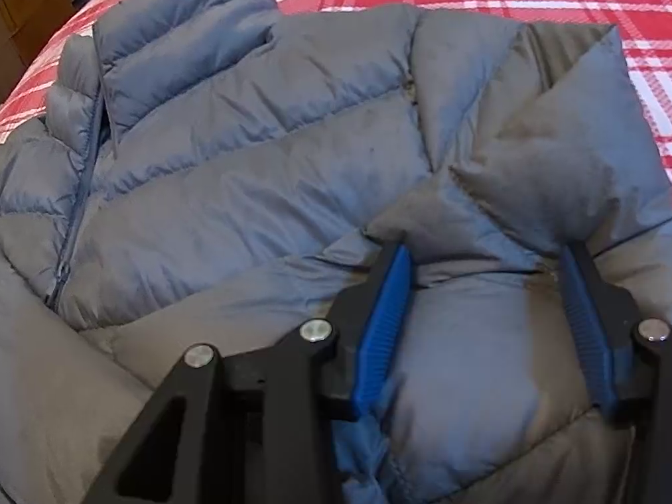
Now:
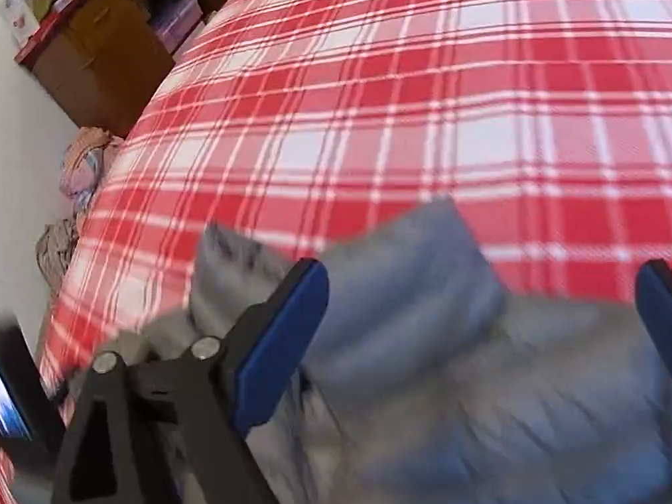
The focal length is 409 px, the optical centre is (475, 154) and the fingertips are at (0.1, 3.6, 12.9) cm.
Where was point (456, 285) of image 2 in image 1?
[237, 7]
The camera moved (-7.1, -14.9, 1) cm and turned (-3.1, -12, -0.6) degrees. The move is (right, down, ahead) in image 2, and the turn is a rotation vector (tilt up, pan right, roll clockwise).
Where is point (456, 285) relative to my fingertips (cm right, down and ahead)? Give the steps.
Match in image 1: (237, 7)
Lens distortion: too large to triangulate
Depth by eye ~ 18.5 cm
Right of the camera ~ -0.9 cm
Down from the camera ~ 6.2 cm
Offset = (right, down, depth) - fingertips = (-0.9, 6.2, 18.5) - (0.1, 3.6, 12.9) = (-1.0, 2.6, 5.6) cm
Between the fingers? no
